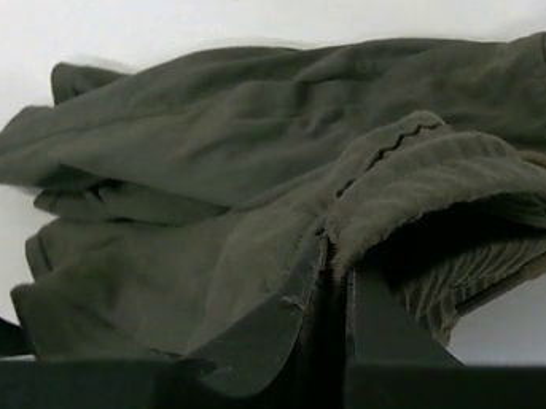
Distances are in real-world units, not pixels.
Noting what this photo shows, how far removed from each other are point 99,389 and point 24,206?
0.505 metres

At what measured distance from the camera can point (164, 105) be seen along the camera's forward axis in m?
0.428

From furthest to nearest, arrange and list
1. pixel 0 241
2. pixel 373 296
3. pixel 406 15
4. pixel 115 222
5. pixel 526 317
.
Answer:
pixel 0 241 > pixel 115 222 > pixel 406 15 > pixel 526 317 > pixel 373 296

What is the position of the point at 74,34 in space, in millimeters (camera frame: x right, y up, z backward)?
(-158, 137, -518)

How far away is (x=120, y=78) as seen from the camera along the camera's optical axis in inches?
18.85

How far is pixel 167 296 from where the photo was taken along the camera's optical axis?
393mm

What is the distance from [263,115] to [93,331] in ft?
0.562

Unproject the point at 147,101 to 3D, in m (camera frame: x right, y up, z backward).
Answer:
(-0.084, 0.070, -0.434)

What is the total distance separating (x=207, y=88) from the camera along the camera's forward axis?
41.8 centimetres

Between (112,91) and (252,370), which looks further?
(112,91)

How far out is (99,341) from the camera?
406 mm

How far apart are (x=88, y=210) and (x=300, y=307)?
0.378 m

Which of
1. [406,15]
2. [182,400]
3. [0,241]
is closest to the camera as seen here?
[182,400]

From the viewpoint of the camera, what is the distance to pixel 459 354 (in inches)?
13.21

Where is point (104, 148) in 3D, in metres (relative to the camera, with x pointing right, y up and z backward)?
(-0.110, 0.037, -0.428)

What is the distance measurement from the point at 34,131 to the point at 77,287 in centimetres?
13.4

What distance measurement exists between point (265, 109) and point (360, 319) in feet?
1.007

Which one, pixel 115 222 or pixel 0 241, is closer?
pixel 115 222

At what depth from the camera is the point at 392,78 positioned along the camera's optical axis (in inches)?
14.25

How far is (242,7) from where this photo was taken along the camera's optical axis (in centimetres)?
44.6

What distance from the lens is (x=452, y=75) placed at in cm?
34.4

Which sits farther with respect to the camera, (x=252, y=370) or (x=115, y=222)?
(x=115, y=222)

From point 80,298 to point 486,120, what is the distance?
0.898 ft
